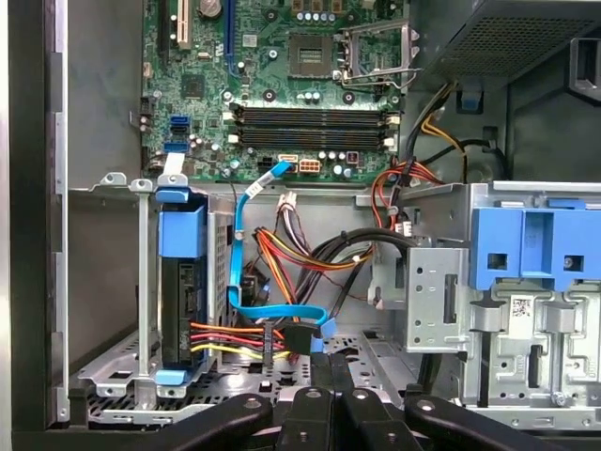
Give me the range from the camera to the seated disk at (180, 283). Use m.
Around 0.217 m.
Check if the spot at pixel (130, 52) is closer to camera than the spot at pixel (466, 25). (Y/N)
N
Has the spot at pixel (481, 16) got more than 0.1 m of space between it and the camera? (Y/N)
Y
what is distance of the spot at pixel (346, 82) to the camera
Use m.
The depth is 0.344 m.
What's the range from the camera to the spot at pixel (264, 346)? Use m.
That's 0.208 m.
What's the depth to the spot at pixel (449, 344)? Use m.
Close to 0.211 m.
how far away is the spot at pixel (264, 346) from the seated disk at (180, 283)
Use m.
Just about 0.061 m.
